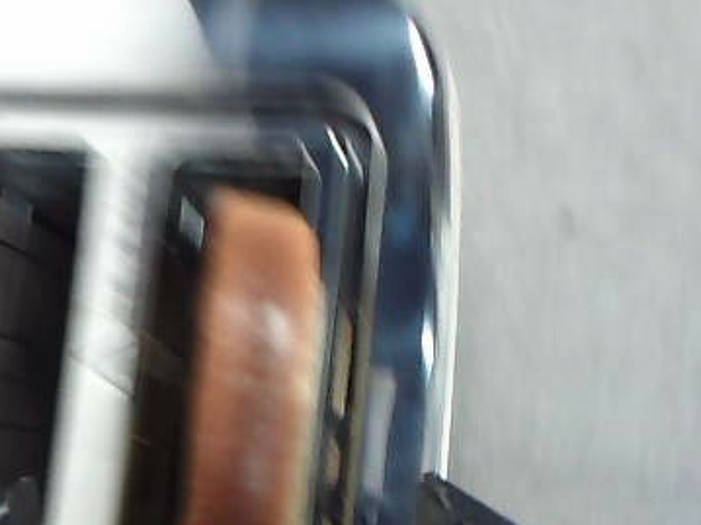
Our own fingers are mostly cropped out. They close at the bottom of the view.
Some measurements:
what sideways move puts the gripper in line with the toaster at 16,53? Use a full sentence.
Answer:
The horizontal offset in the image from the tool tip to the toaster at 16,53 is 57 mm left.
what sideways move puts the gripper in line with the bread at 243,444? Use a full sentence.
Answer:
The horizontal offset in the image from the tool tip to the bread at 243,444 is 4 mm right.
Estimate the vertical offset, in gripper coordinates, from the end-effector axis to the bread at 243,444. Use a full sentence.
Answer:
The up/down offset of the bread at 243,444 from the tool axis, in the tool frame, is 21 mm down.
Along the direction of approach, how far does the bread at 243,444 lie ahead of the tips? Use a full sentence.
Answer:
The approach-axis offset between the TCP and the bread at 243,444 is 60 mm.
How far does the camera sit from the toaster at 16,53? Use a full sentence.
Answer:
The distance between the lens and the toaster at 16,53 is 240 mm.
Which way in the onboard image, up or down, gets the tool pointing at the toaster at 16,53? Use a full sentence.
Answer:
In the camera picture, the jaws need to travel toward the toaster at 16,53 by going up.
